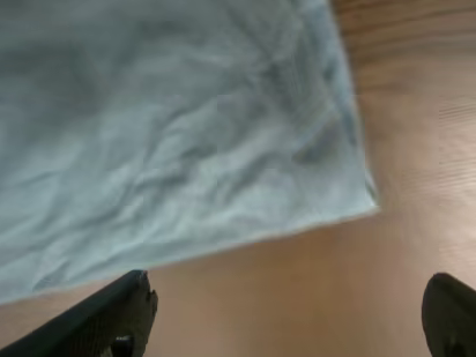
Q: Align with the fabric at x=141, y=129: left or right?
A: left
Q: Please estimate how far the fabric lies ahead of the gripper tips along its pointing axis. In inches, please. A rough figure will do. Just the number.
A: 2
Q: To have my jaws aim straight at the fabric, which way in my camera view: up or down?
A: up
